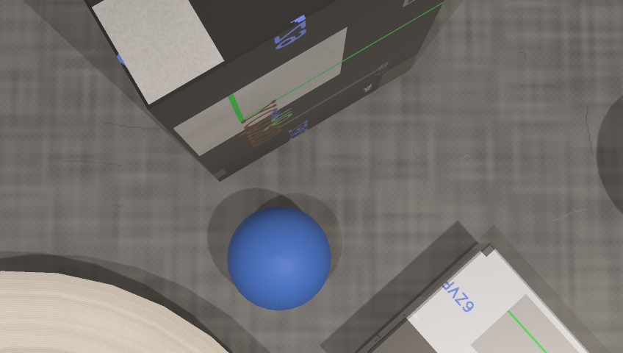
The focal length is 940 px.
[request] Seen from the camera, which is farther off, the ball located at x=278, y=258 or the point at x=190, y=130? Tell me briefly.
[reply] Farther: the ball located at x=278, y=258
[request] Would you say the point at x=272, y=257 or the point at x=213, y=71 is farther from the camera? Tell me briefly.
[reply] The point at x=272, y=257, I'd say.
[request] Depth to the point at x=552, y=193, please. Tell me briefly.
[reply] Close to 38.3 cm.
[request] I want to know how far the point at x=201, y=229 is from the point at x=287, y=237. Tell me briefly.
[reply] Best guess: 5.3 cm.
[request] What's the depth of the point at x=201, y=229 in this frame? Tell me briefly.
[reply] 38.1 cm, roughly.
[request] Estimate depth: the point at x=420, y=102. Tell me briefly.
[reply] Maybe 38.7 cm.
